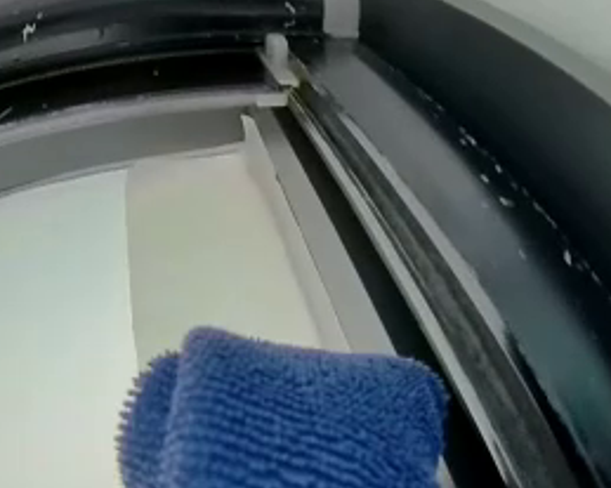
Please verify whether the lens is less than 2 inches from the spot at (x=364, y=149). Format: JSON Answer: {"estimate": false}
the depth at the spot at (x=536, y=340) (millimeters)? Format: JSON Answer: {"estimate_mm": 62}
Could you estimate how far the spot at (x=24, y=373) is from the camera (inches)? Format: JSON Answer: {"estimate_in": 4.9}
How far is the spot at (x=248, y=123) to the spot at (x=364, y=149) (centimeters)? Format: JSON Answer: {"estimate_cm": 13.1}
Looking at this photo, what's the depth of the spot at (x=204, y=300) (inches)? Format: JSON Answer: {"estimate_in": 6.2}
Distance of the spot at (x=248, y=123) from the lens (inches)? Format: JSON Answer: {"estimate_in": 8.6}
